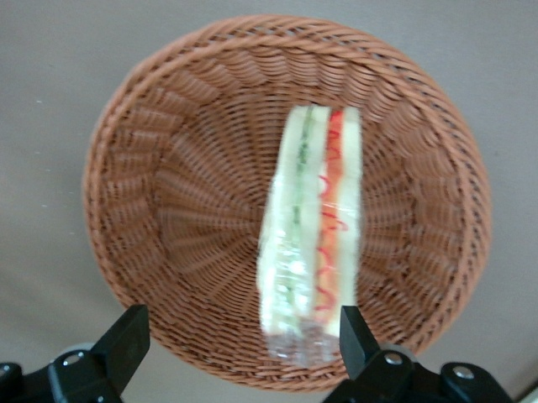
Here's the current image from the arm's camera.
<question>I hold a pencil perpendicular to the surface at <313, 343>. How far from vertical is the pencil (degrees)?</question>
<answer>22 degrees.</answer>
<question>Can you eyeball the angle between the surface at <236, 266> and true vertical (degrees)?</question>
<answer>86 degrees.</answer>
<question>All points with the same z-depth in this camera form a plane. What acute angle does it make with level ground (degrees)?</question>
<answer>20 degrees.</answer>
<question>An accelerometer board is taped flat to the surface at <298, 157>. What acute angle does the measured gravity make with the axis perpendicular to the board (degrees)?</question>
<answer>45 degrees.</answer>
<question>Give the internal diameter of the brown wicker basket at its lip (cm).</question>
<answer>26.9 cm.</answer>
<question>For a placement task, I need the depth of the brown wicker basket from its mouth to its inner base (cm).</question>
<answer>4.4 cm.</answer>
